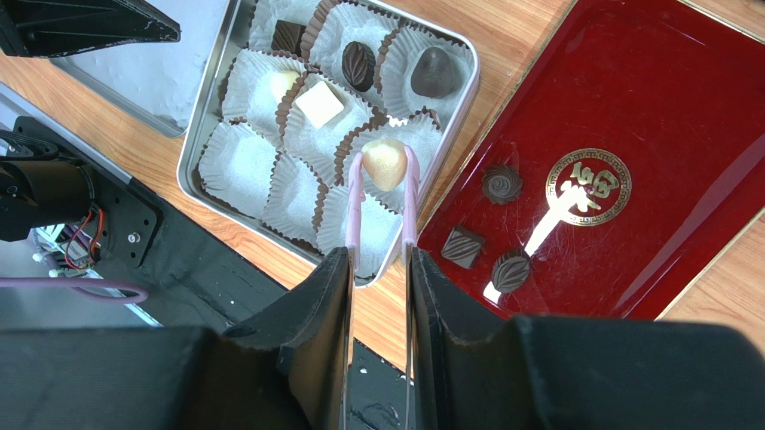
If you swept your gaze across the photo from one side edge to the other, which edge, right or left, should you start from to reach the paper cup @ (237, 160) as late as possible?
Right
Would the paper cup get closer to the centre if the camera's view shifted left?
Yes
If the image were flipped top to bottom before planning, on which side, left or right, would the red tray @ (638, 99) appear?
Right
